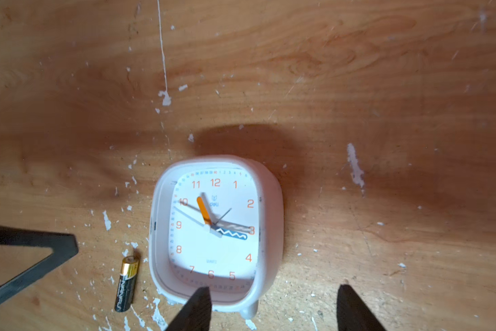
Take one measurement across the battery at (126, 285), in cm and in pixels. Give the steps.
True size ≈ 5.3 cm
Edge pixels: (122, 311), (132, 255)
Apparent size = √((132 − 122)² + (311 − 255)²) = 57 px
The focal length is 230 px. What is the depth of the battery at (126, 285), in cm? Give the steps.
Depth = focal length × true size / apparent size = 230 × 5.3 / 57 = 21.4 cm
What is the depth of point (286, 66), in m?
0.17
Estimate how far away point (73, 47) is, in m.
0.26
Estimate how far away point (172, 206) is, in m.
0.17
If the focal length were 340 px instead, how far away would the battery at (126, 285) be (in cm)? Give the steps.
Depth = focal length × true size / apparent size = 340 × 5.3 / 57 = 31.6 cm
